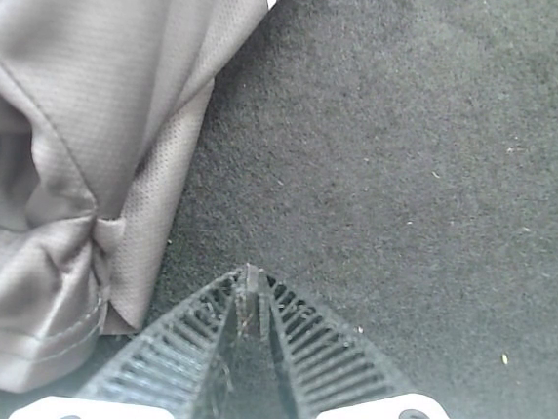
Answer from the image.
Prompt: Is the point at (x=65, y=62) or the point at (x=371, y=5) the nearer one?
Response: the point at (x=65, y=62)

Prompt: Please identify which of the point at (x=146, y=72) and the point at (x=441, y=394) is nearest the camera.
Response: the point at (x=146, y=72)

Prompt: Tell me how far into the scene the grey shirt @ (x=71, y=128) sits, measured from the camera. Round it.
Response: 12 cm

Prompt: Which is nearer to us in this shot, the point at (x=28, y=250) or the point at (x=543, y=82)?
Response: the point at (x=28, y=250)

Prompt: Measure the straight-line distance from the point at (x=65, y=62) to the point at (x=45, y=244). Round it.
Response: 5 cm

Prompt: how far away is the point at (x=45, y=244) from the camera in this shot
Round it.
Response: 13 cm

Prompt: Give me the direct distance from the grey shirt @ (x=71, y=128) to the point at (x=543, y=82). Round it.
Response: 16 cm

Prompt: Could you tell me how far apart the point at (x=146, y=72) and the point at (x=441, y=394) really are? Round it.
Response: 14 cm

